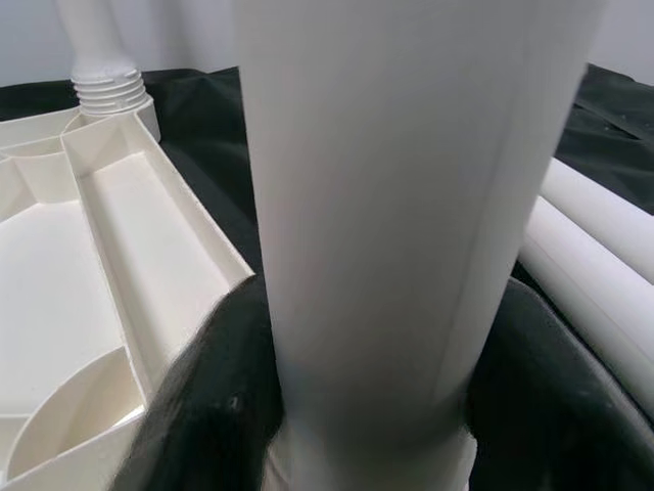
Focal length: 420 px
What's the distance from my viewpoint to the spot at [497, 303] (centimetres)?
I'd estimate 5.9cm.

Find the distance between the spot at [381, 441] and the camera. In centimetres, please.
The camera is 6.5cm from the spot at [381, 441].

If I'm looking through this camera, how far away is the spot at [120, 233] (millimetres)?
Depth: 247mm.

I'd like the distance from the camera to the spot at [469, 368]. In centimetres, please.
Roughly 6.2cm from the viewpoint.

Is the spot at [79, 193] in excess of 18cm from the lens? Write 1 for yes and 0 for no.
1

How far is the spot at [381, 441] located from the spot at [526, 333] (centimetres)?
Best guess: 2.8cm.

